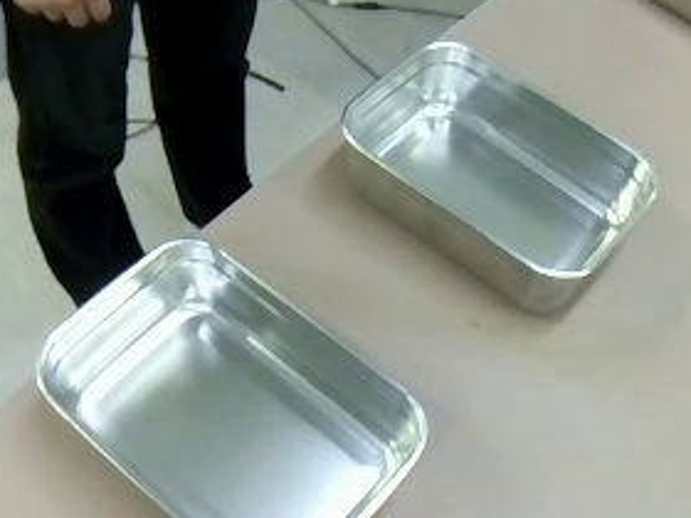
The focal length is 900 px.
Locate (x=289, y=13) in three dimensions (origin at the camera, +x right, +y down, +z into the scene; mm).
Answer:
(-129, -574, 2038)

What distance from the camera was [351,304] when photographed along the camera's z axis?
0.546m

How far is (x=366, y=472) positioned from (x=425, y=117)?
269mm

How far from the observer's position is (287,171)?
1.969ft

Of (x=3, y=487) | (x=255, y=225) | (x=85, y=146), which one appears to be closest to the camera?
(x=3, y=487)

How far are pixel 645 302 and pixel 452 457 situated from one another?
0.573 ft

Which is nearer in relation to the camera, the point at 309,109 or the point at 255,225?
the point at 255,225

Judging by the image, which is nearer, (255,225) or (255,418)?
(255,418)

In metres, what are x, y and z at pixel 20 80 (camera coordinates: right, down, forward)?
(-0.394, -0.224, 1.035)

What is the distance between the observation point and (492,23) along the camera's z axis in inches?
28.07

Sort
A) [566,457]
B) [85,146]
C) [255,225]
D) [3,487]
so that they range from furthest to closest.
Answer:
1. [85,146]
2. [255,225]
3. [566,457]
4. [3,487]

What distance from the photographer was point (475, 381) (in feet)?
1.711

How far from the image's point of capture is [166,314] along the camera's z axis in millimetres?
518

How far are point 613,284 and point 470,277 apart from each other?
9.7 cm

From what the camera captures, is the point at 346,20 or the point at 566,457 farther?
the point at 346,20

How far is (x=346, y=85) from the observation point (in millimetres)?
1910

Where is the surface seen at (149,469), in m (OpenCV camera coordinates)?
(-0.109, 0.115, 0.478)

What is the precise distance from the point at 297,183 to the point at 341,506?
22.3cm

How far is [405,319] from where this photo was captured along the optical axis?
54.3 cm

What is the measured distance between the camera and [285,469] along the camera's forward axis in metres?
0.483

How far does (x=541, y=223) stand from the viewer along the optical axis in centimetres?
59.6

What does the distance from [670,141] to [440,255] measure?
0.726ft

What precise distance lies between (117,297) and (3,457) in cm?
11.3
